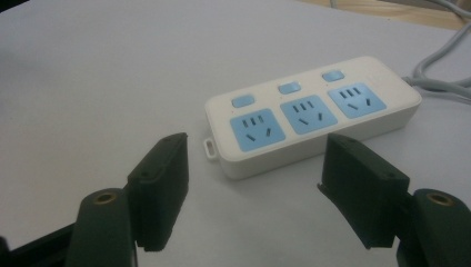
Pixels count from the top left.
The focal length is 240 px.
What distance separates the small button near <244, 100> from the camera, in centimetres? 20.3 cm.
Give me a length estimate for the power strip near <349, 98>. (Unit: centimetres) 17.8 cm.
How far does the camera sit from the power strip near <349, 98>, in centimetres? 19.4 cm.
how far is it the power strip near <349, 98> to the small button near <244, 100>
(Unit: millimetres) 84 mm.
